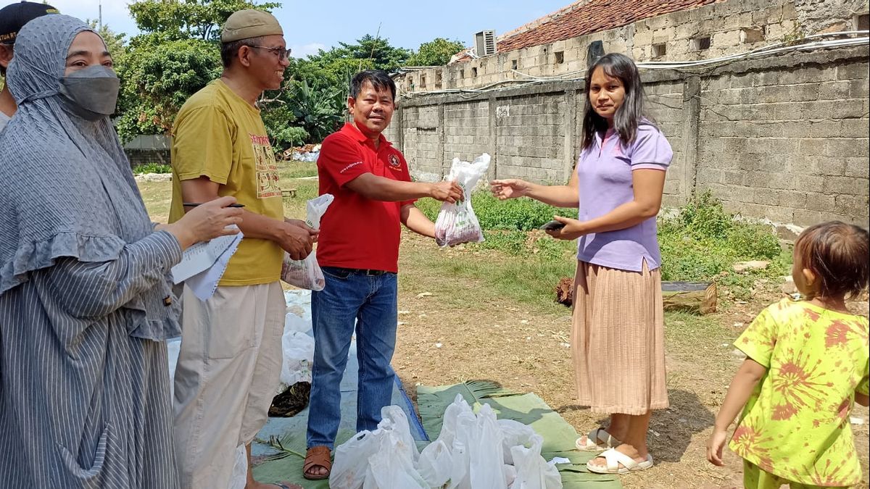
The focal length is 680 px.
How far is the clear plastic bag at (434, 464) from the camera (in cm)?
263.3
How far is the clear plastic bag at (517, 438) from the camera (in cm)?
288.7
